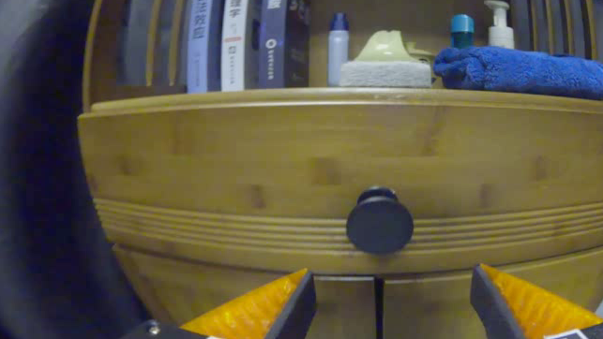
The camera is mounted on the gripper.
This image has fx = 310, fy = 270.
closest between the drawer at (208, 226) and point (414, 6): the drawer at (208, 226)
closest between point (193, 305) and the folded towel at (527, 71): the folded towel at (527, 71)
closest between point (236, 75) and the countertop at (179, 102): the countertop at (179, 102)
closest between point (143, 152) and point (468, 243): point (468, 243)
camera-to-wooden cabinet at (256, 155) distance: 20.1 centimeters
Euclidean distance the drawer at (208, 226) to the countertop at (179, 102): 10.5 centimeters
